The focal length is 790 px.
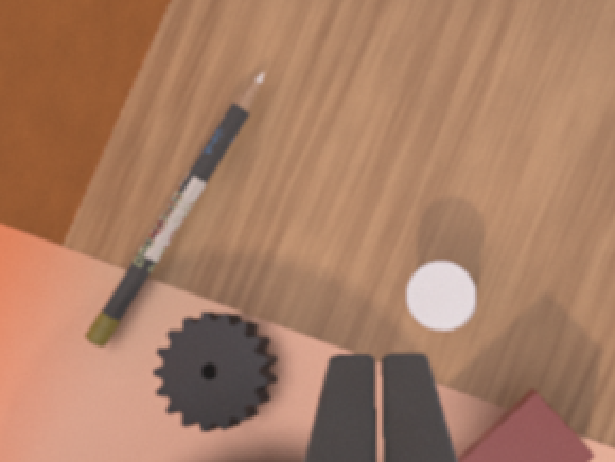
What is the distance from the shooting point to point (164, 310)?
14.94 inches

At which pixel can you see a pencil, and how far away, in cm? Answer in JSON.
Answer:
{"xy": [172, 217], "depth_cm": 37.4}

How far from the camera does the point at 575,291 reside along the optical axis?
334mm

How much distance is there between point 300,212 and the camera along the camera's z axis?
0.370 meters

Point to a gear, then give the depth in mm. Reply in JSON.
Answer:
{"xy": [200, 376], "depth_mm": 352}

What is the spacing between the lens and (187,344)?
35.6 cm

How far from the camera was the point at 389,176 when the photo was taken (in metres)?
0.362

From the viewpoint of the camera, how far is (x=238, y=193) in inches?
14.91

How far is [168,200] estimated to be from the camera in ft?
1.270

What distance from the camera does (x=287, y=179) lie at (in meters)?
0.374

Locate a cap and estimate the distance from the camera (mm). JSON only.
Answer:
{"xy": [442, 295], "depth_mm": 324}
